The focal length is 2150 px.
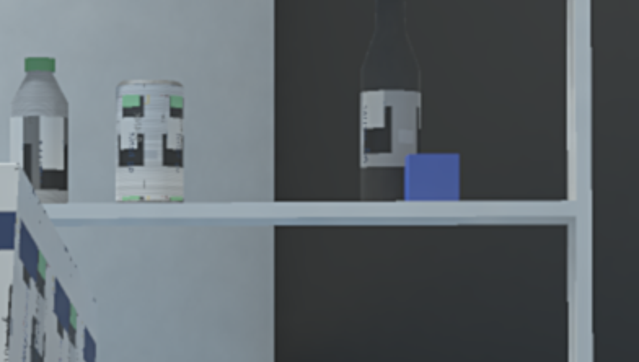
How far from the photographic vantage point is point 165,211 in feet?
6.657

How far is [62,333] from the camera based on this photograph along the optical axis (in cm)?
126.7

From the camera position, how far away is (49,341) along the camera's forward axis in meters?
1.225

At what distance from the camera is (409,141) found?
2.140m

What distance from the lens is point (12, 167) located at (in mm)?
1144
